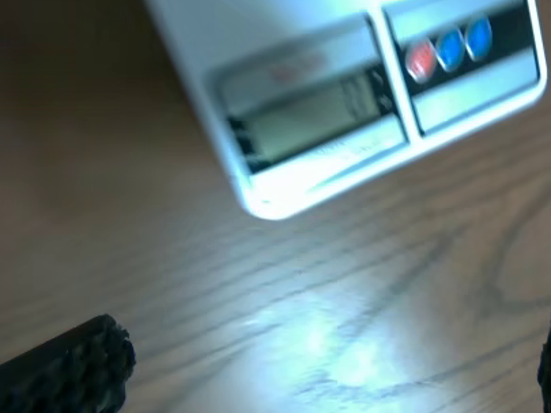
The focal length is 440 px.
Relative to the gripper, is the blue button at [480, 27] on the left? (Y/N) N
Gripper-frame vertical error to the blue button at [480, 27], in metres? Up by 0.052 metres.
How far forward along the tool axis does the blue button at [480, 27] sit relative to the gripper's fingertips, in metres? Approximately 0.131 metres.
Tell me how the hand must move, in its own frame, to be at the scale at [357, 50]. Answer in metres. Right by 0.007 metres, up by 0.045 metres, forward by 0.111 metres.
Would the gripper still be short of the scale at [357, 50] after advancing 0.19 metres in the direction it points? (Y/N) N
